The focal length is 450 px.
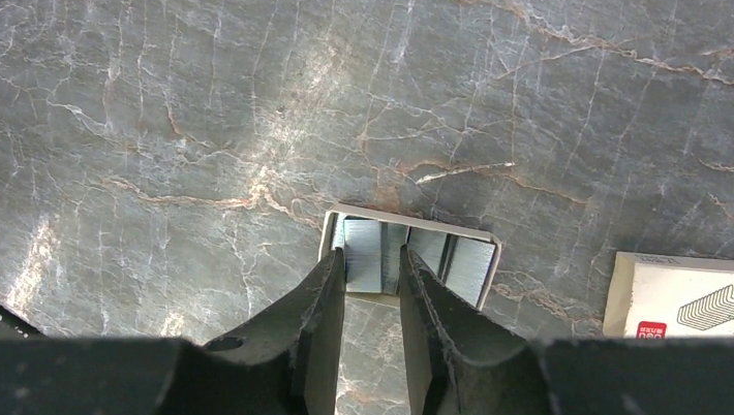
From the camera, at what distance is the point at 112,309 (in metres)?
0.19

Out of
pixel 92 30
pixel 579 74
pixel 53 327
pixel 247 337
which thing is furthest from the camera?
pixel 53 327

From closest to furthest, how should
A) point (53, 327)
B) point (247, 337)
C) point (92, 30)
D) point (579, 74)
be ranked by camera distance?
point (247, 337) → point (579, 74) → point (92, 30) → point (53, 327)

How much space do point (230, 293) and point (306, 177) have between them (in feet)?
0.19

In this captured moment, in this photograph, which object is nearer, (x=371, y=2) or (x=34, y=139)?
(x=371, y=2)

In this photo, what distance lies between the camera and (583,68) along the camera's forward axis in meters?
0.14

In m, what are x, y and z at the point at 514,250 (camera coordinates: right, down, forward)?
(0.052, 0.015, 0.155)

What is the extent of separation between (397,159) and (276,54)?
0.05 meters

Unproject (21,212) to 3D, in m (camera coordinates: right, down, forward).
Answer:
(-0.139, 0.002, 0.182)

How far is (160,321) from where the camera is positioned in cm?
18.3

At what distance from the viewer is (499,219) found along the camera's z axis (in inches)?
6.04

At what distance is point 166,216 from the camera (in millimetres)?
172

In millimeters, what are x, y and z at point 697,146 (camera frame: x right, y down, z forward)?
(105, -20, 139)

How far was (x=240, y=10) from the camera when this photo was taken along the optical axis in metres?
0.15

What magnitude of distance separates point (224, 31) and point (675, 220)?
0.16 metres

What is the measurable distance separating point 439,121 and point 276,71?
0.06 meters

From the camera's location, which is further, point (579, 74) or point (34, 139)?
point (34, 139)

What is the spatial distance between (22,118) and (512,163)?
0.600 ft

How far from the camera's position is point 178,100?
0.16 meters

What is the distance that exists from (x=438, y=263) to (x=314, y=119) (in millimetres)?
66

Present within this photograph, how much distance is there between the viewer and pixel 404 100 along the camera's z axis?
0.15 m

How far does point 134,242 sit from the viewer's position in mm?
177
